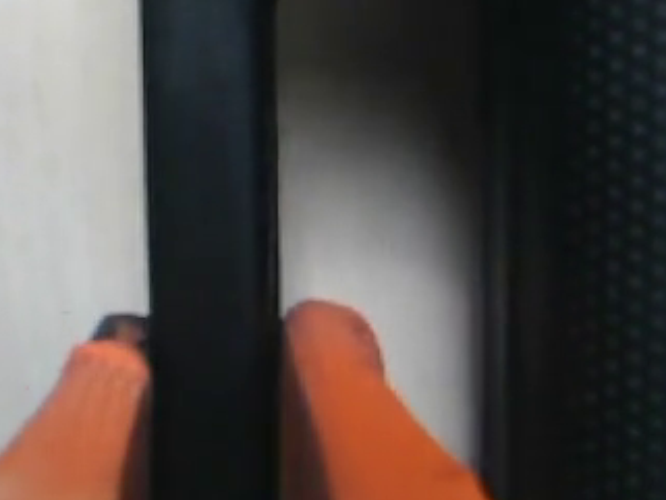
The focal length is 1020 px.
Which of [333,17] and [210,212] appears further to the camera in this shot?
[333,17]

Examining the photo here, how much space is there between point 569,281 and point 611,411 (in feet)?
0.045

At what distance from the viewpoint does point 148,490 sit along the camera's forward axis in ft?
0.350

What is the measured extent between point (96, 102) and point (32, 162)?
13 mm

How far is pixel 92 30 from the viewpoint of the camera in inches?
5.40

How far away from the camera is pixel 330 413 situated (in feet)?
0.313

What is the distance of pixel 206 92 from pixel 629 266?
4.6 cm

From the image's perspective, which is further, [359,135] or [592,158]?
[359,135]

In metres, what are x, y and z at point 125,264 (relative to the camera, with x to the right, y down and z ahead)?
(-0.029, 0.002, 0.145)

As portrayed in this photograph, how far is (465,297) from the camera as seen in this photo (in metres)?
0.143

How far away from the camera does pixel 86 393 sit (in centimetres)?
9.5

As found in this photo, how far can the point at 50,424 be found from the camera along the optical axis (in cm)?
9.0

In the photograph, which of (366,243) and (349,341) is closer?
(349,341)

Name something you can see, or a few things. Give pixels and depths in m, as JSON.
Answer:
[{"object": "handle bar", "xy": [212, 75], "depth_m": 0.105}]

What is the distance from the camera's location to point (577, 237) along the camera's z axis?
4.24 inches

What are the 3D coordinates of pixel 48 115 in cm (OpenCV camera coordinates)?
(-4.0, -1.9, 14.0)

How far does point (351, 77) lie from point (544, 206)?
38mm

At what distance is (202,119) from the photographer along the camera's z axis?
0.347ft
